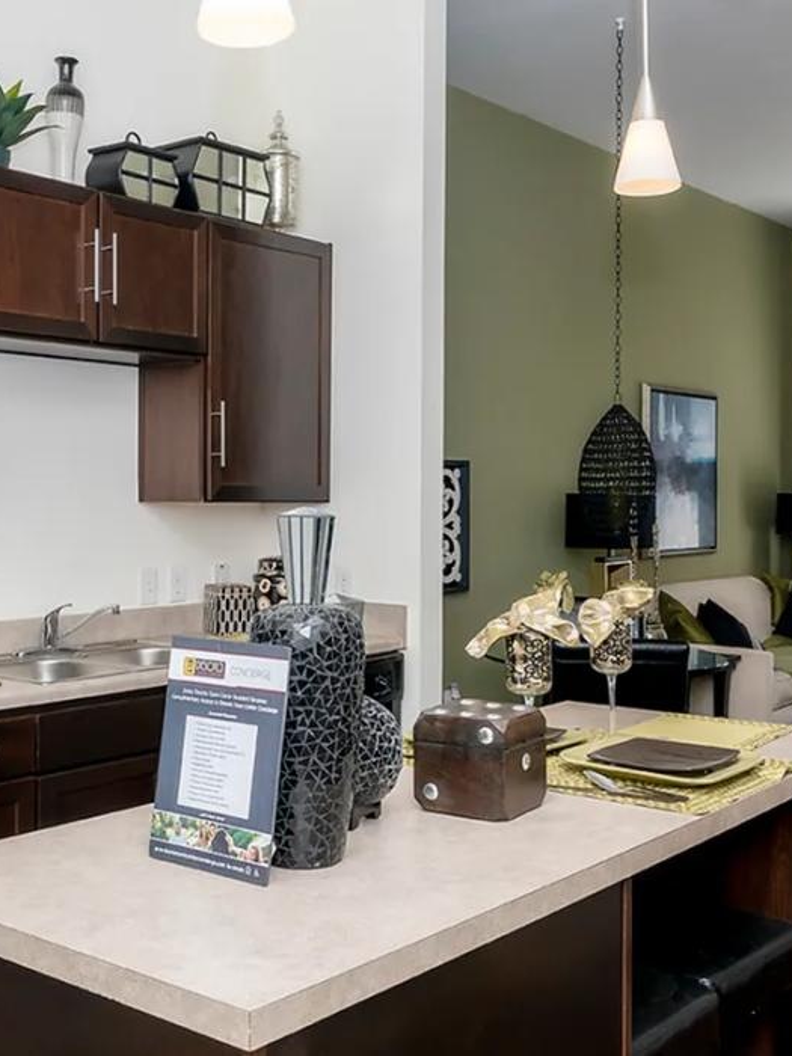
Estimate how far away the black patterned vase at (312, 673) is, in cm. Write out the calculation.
Endpoints: (294, 510), (333, 866)
True span ≈ 39.7 cm
Span in the image = sqrt((333 - 294)^2 + (866 - 510)^2) = 358 px
Focal length ≈ 1440 px
Depth = focal length * true span / span in the image = 1440 * 39.7 / 358 = 159.7 cm
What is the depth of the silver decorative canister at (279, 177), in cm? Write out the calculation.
Endpoints: (279, 111), (286, 229)
True span ≈ 34.8 cm
Span in the image = sqrt((286 - 279)^2 + (229 - 111)^2) = 118 px
Depth = focal length * true span / span in the image = 1440 * 34.8 / 118 = 424.7 cm
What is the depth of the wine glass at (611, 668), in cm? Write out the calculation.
Endpoints: (619, 619), (609, 732)
True span ≈ 18.3 cm
Span in the image = sqrt((619 - 609)^2 + (732 - 619)^2) = 113 px
Depth = focal length * true span / span in the image = 1440 * 18.3 / 113 = 233.2 cm
